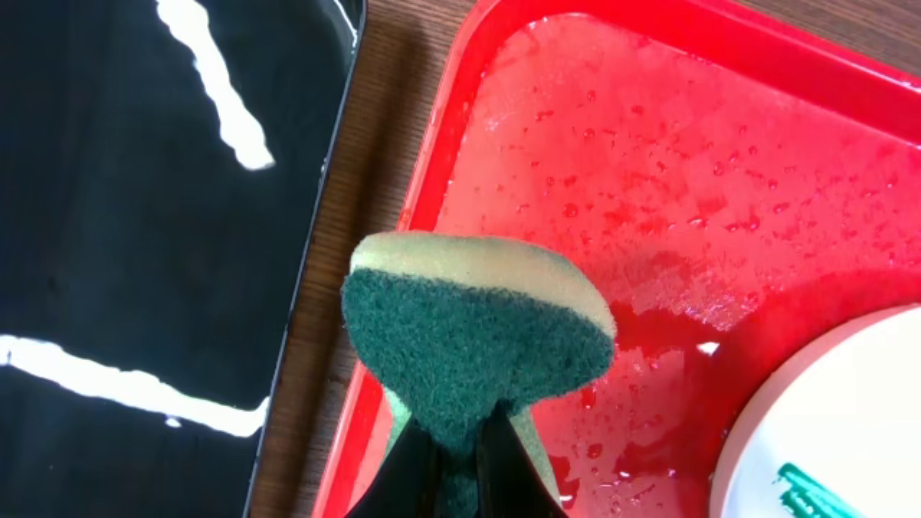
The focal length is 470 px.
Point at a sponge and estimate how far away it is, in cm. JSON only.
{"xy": [478, 315], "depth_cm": 8.1}
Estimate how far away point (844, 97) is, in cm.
17.5
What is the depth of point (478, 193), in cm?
17.8
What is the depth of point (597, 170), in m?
0.179
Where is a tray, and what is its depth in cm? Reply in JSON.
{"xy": [682, 144], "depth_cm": 18.0}
